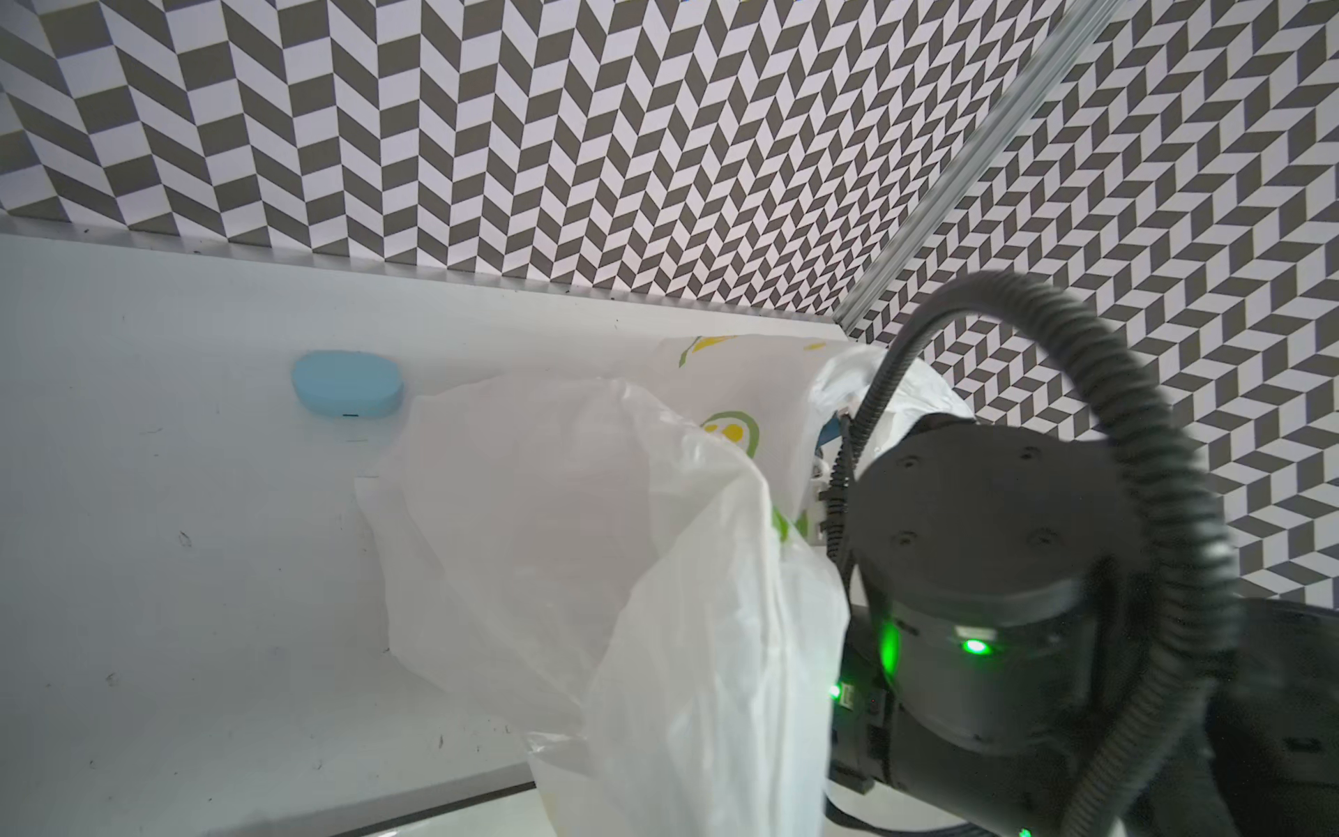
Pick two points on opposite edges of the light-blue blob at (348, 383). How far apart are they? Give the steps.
Physical size ≈ 4.9 cm
Edge pixels: (348, 351), (348, 417)
Size in the image = 417 - 351 = 66 px
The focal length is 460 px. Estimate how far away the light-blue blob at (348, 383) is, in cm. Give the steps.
Depth = focal length · physical size / size in the image = 460 · 4.9 / 66 = 34.2 cm
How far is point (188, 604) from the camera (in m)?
0.24
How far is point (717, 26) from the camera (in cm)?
38.7
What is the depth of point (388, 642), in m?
0.27
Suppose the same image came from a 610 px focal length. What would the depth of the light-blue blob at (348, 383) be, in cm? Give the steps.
Depth = focal length · physical size / size in the image = 610 · 4.9 / 66 = 45.3 cm
